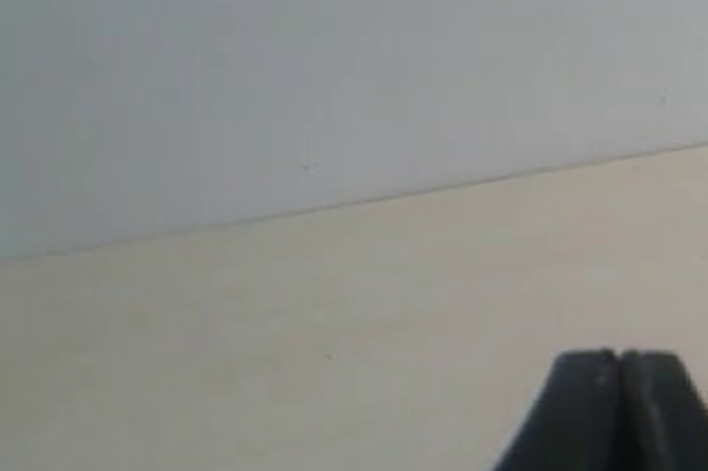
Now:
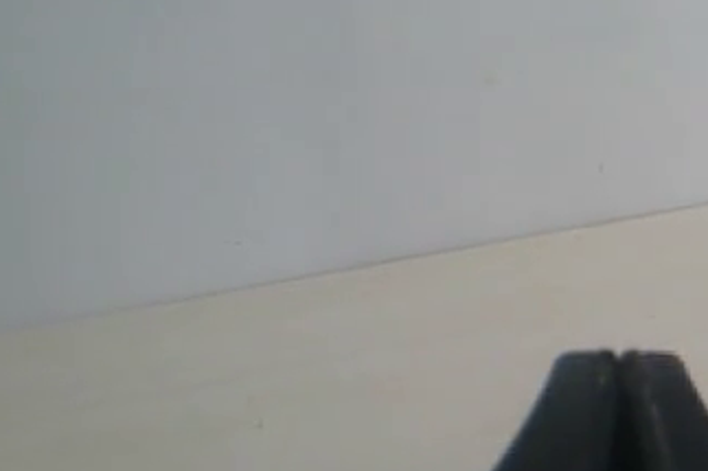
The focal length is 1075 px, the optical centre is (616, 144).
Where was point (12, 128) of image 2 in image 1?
[83, 62]
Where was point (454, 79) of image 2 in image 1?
[514, 15]
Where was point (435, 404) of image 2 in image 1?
[492, 344]
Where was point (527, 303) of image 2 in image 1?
[583, 240]
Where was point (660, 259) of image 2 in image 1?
out of view
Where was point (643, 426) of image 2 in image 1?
on the gripper
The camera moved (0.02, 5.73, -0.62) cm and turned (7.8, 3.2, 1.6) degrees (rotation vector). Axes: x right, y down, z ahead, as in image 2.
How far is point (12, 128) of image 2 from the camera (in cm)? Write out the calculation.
Match in image 1: (83, 62)
Lens distortion: too large to triangulate
Estimated depth ≈ 64.0 cm
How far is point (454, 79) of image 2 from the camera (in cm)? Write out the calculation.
Match in image 1: (514, 15)
Lens distortion: small
With the camera's turn undone = (514, 15) rotated by (-7.8, -3.2, -1.6) degrees = (452, 165)
Disparity in y = 165 - 79 = 86 px
Pixels from centre = 165 - 144 = 21 px
Depth = (focal length · move down - pixels from centre · move ahead) / disparity = (1075 · 5.73 - 21 · (-0.62)) / 86 = (6159.75 - (-13.02)) / 86 = 6172.77 / 86 = 71.8 cm
